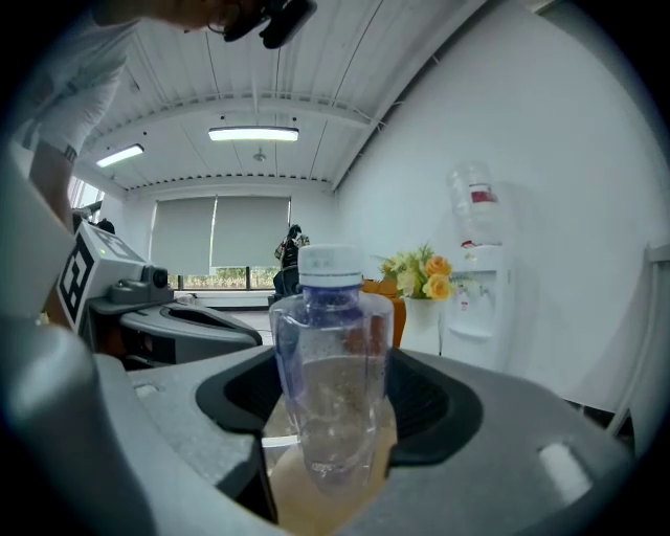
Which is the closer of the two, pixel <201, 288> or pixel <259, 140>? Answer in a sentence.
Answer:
It's pixel <259, 140>.
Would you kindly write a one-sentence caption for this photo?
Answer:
A clear plastic bottle with a white cap stands between the dark jaws of a gripper in a bright white room.
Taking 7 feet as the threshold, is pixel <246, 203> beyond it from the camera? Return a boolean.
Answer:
true
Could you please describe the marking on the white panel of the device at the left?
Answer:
A black-and-white square, blocky marker pattern
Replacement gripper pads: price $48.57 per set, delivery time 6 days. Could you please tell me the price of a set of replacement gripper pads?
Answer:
$48.57 per set
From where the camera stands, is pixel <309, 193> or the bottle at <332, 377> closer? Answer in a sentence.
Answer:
The bottle at <332, 377> is nearer.
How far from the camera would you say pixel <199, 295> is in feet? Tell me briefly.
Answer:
Maybe 9.3 feet.
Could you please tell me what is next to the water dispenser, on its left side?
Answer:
Yellow and orange flowers in a white vase
